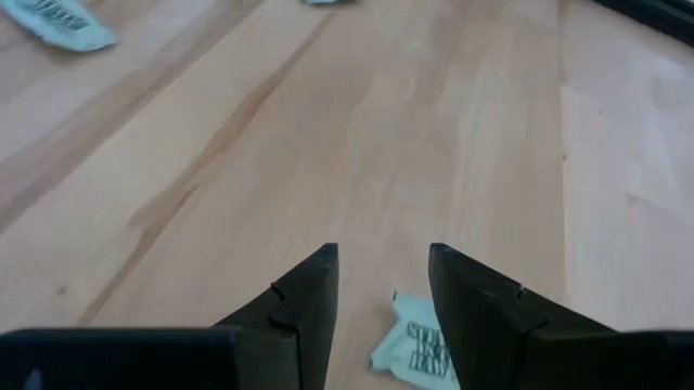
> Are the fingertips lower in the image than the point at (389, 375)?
No.
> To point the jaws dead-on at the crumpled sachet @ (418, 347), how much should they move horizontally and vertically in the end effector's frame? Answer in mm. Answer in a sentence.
The in-plane displacement from the gripper axis to the crumpled sachet @ (418, 347) amounts to 18 mm right and 52 mm down.
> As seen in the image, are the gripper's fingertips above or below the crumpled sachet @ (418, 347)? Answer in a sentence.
In the image, the gripper's fingertips are above the crumpled sachet @ (418, 347).
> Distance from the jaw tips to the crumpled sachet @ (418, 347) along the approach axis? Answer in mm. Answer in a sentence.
To be level with the crumpled sachet @ (418, 347), the gripper must still advance 16 mm.
